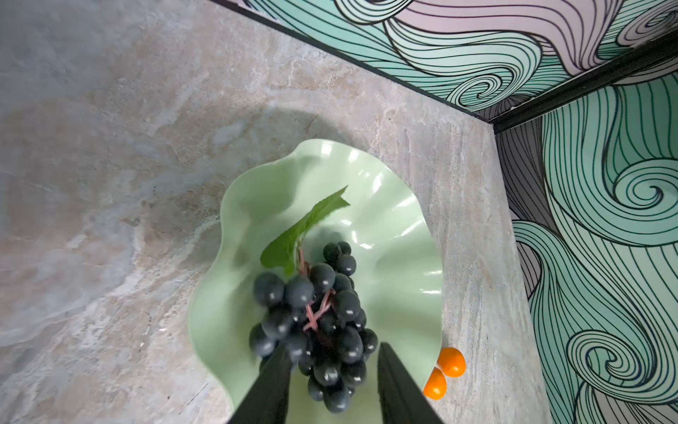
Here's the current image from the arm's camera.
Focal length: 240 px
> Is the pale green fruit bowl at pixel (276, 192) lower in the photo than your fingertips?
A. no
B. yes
A
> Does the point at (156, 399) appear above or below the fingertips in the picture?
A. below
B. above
A
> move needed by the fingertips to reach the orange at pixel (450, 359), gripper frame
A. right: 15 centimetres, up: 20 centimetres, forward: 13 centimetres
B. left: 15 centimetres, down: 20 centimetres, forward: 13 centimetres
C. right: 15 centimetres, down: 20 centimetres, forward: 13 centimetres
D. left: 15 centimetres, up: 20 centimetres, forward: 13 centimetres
C
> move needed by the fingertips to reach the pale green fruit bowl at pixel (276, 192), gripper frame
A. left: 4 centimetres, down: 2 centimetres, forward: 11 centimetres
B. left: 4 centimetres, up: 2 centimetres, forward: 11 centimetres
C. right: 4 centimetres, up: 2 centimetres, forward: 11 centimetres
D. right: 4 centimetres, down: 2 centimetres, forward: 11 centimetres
B
